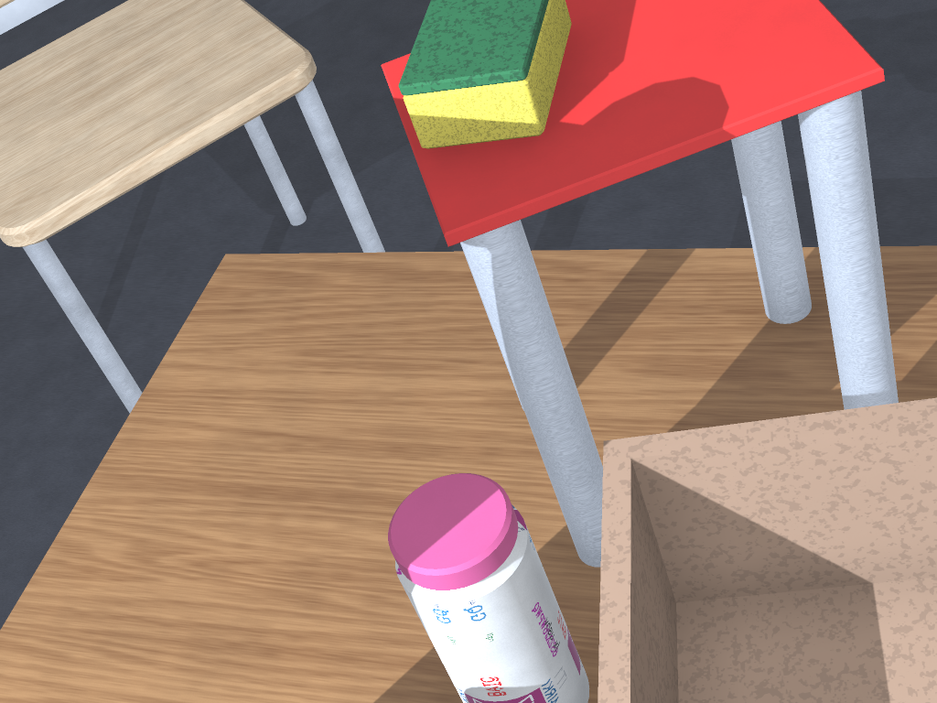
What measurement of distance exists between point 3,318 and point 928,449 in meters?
1.994

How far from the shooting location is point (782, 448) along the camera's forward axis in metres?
0.668

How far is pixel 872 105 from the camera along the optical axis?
7.022ft

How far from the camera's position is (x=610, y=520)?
658 mm

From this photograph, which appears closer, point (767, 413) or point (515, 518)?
point (515, 518)

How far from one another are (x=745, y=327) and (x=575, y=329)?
111 mm

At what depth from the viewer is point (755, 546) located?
28.33 inches

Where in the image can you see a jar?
[484,594]

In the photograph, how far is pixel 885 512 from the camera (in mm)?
693

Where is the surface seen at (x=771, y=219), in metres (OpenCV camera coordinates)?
(0.175, -0.076, 0.830)

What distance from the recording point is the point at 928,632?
704mm

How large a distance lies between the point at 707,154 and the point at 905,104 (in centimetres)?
29.5

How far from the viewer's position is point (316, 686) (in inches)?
31.11

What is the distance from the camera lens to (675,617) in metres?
0.749

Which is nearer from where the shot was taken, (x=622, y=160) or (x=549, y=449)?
(x=622, y=160)

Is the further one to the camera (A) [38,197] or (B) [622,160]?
(A) [38,197]

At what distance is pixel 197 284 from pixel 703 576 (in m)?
1.674

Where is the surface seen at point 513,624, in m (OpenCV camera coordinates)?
(0.021, 0.124, 0.652)
